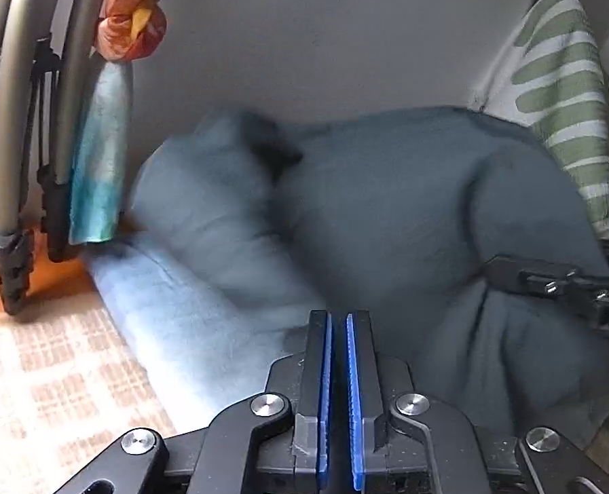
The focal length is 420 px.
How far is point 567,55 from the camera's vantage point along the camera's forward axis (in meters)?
0.409

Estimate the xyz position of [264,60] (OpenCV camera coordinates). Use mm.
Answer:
(-30, -130, 272)

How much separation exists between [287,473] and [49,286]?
236mm

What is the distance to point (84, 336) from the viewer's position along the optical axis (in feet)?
0.735

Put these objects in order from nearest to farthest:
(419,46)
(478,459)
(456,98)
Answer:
(478,459), (419,46), (456,98)

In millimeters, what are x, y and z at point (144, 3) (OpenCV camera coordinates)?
(-72, -103, 150)

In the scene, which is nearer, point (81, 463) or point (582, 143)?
point (81, 463)

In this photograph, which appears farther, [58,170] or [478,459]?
[58,170]

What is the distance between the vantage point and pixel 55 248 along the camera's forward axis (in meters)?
0.241

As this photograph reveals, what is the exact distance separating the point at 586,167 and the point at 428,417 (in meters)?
0.497

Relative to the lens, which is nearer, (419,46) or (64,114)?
(64,114)

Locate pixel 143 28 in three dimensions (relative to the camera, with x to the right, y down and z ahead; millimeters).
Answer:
(-73, -94, 156)

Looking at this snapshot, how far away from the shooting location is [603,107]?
0.406 m

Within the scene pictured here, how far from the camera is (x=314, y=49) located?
0.946 feet

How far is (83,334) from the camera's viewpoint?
8.81 inches

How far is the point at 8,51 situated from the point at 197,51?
0.444 ft

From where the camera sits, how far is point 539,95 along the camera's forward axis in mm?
440

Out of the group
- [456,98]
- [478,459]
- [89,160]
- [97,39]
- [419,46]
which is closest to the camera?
[478,459]

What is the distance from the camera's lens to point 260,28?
24.9 cm

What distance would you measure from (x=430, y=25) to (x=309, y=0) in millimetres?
149

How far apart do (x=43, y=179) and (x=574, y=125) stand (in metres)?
0.543

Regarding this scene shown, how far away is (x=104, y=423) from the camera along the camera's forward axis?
19.3 centimetres

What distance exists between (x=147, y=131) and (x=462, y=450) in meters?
0.263
